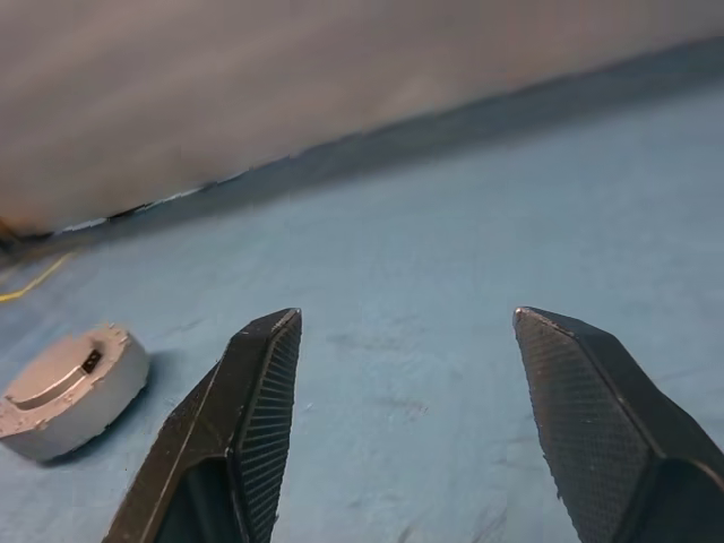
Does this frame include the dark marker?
no

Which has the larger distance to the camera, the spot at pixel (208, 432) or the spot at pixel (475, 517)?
spot at pixel (475, 517)

